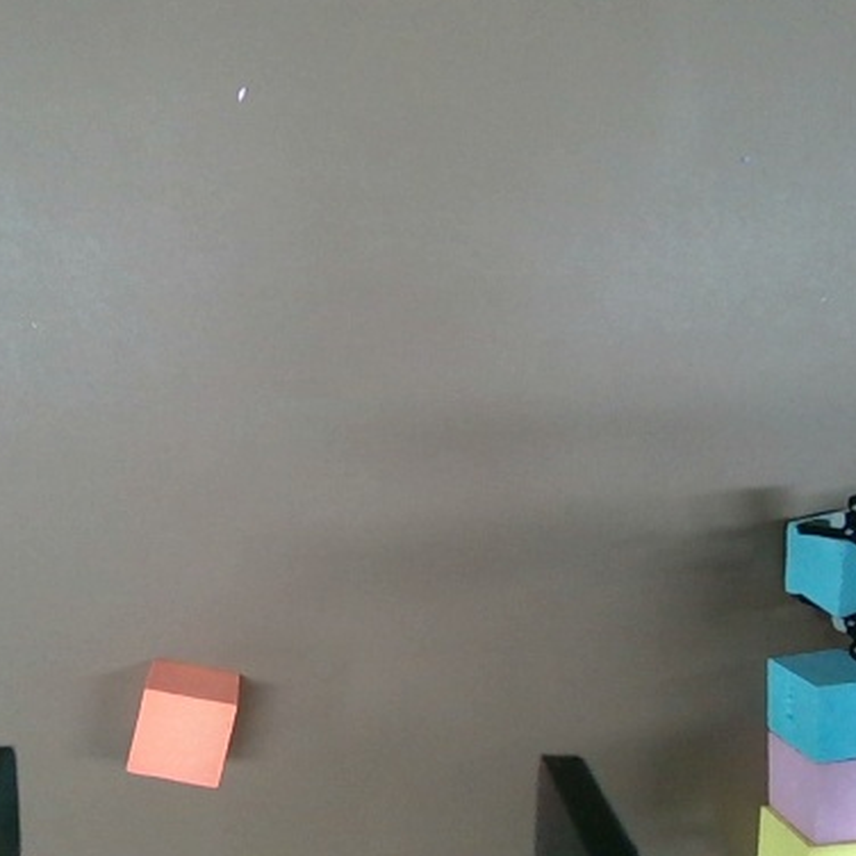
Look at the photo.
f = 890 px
Prompt: I'm trying to figure out the layout here. Is the orange block at [187, 706] on the left or the right of the light blue block at [832, 706] in the photo?
Response: left

Prompt: The gripper's maximum opening is 30 mm. Is the orange block at [187, 706] narrow enough to go between the fingers?
Response: No.

